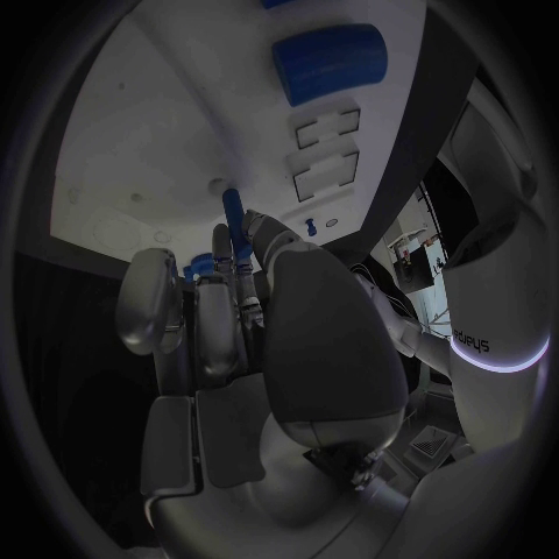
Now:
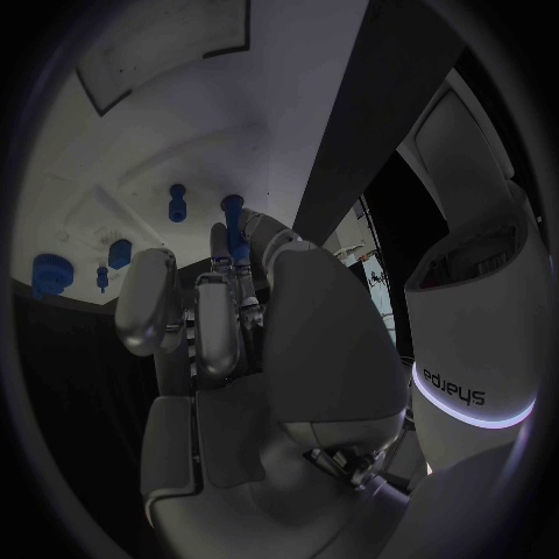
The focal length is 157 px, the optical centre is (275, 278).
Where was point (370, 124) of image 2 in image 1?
[405, 169]
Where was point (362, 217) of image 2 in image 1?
[422, 200]
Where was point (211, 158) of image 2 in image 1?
[327, 206]
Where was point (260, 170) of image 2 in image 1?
[347, 206]
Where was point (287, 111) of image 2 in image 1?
[361, 182]
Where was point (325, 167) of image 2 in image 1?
[380, 195]
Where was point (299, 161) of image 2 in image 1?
[366, 197]
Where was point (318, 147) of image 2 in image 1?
[376, 189]
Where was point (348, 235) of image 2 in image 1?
[409, 219]
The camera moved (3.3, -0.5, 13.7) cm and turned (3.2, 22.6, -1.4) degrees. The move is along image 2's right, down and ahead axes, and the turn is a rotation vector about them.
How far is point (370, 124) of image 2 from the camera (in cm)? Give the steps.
Match in image 1: (405, 169)
Lens distortion: too large to triangulate
Depth by eye ≈ 9.9 cm
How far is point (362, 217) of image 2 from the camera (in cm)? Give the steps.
Match in image 1: (422, 200)
Lens distortion: too large to triangulate
Depth by eye ≈ 226.7 cm
